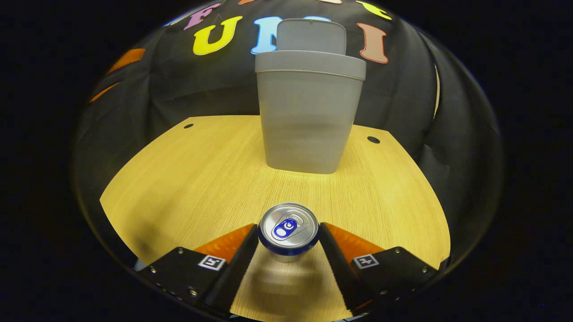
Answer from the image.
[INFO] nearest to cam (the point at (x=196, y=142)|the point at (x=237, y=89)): The point at (x=196, y=142).
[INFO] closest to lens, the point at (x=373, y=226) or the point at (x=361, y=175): The point at (x=373, y=226).
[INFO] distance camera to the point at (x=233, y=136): 0.423 m.
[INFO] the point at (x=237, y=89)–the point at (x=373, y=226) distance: 0.754 m.
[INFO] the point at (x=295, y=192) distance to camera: 0.266 m.
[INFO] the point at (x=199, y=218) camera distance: 0.200 m.
